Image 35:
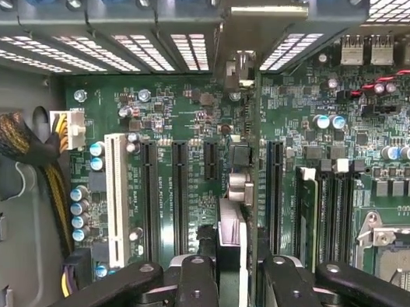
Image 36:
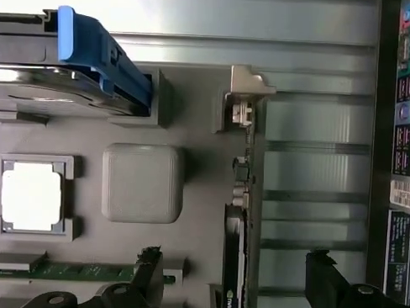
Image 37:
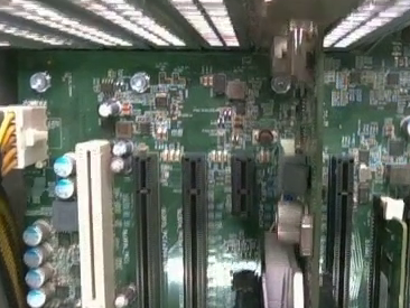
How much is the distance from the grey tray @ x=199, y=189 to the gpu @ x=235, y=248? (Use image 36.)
Roughly 3.3 inches.
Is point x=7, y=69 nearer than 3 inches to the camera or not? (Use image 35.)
No
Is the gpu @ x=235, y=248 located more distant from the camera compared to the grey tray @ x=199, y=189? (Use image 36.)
No
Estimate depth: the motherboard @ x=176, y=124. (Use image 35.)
Depth: 7.9 inches.
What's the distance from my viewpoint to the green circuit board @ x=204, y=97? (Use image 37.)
It's 7.3 inches away.
